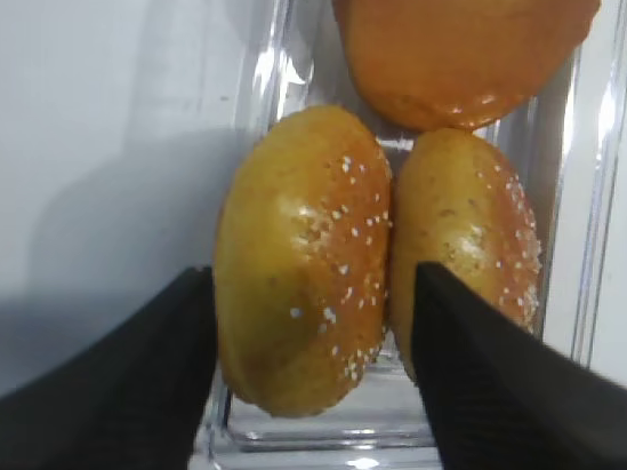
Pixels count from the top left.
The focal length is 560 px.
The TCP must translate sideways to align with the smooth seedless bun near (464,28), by 0.052 m to the right.
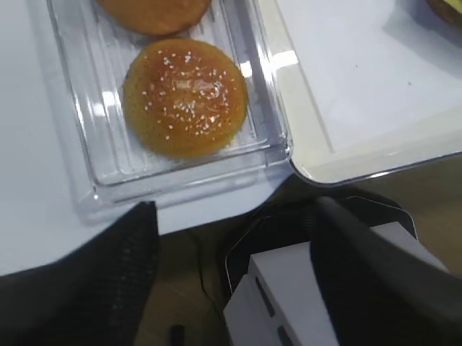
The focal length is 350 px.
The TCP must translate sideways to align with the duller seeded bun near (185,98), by 0.029 m to the left.
